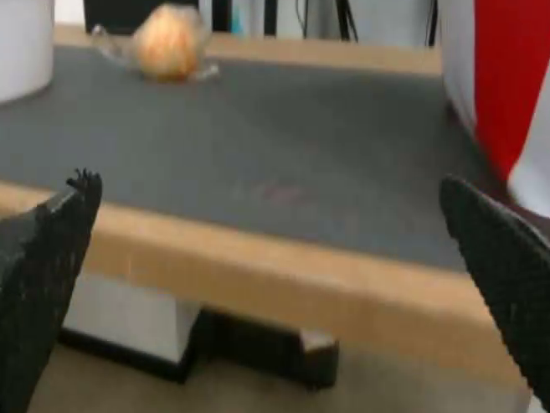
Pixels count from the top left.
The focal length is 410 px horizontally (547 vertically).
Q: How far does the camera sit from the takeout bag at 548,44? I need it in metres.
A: 0.194 metres
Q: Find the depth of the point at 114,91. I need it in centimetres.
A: 44.3 centimetres
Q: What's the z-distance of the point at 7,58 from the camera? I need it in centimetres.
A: 35.2 centimetres
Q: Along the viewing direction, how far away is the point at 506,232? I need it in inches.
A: 3.9 inches
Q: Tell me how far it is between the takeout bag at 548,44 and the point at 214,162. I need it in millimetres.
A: 204 millimetres
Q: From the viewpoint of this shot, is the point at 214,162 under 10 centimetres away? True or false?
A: False
